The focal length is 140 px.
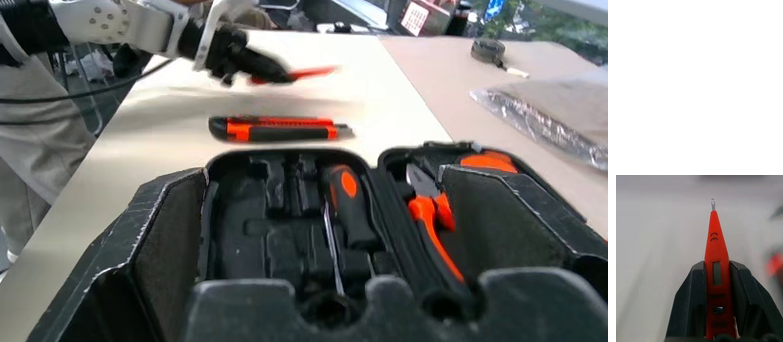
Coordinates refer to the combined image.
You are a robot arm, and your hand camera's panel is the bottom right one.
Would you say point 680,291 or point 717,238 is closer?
point 680,291

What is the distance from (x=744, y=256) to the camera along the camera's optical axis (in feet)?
0.56

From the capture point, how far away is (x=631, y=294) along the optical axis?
0.455 feet

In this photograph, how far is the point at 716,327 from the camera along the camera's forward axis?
0.07 meters

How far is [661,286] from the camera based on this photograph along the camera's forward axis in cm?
14.4

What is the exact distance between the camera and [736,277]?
0.239 ft

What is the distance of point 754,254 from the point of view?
174 mm

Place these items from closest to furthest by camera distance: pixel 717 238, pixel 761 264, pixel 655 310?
1. pixel 717 238
2. pixel 655 310
3. pixel 761 264

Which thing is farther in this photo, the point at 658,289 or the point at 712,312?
the point at 658,289

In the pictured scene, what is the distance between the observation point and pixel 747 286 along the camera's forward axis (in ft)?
0.21

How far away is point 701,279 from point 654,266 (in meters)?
0.11

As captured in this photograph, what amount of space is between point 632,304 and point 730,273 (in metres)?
0.10

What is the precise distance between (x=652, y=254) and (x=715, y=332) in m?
0.13

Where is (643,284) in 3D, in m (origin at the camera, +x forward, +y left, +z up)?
(0.147, 0.059, -0.027)

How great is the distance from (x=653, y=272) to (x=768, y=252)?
0.478ft

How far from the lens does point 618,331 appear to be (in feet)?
0.38

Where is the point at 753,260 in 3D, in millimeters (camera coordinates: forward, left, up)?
(167, -67, -3)
